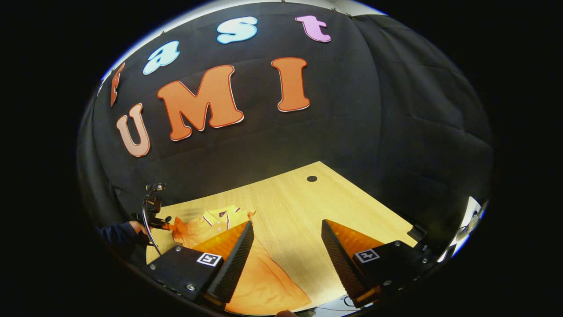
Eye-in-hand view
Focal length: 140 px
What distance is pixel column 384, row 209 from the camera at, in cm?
41 cm
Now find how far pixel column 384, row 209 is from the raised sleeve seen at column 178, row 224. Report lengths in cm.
88 cm
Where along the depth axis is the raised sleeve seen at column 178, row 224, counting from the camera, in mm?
460 mm
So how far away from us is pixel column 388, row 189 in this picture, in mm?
677 mm
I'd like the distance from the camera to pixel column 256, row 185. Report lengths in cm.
76 cm
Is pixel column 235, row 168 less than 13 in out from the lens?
No
